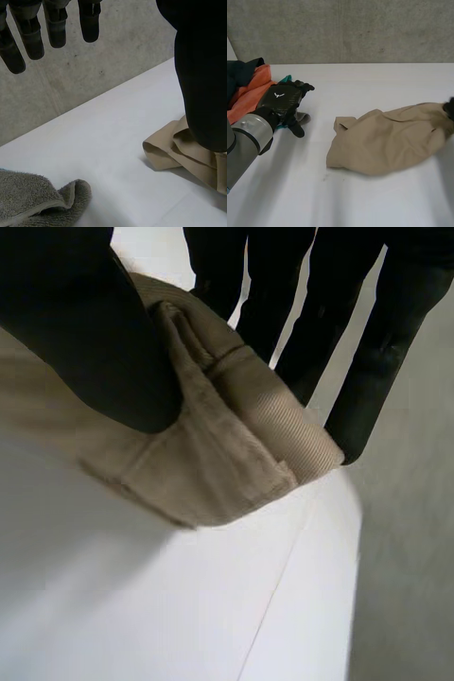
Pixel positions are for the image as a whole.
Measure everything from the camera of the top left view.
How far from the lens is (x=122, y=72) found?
82.3 centimetres

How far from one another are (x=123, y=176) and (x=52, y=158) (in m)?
0.199

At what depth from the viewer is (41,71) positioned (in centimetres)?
64.5

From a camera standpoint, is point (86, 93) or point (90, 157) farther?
point (86, 93)

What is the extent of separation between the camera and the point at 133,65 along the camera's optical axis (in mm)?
847

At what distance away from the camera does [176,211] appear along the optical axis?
0.273 m

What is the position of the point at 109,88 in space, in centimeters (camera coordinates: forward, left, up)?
(79.9, 2.0, 9.7)

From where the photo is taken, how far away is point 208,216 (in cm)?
26.0

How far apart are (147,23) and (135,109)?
1.465 ft

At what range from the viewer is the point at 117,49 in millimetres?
789

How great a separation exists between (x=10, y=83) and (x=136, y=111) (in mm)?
391

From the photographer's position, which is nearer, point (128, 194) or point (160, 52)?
point (128, 194)

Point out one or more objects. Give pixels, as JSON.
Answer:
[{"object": "grey towel", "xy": [9, 204]}]

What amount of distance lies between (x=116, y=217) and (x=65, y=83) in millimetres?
517

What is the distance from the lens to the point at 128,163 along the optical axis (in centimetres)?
38.3

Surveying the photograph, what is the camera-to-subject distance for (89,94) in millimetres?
758

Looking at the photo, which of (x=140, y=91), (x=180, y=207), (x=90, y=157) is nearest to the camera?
(x=180, y=207)

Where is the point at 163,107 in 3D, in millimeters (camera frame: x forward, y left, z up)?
(557, -133, 15)
